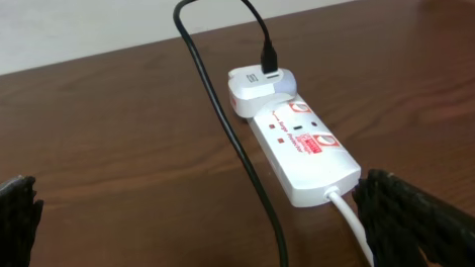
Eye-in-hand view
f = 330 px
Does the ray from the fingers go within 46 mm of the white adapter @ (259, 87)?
No

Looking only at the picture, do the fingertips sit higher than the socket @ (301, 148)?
No

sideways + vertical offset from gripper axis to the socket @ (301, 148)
100 mm to the right and 102 mm down

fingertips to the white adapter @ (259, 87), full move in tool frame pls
70 mm to the right, 70 mm down and 234 mm forward

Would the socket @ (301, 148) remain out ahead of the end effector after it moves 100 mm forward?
Yes

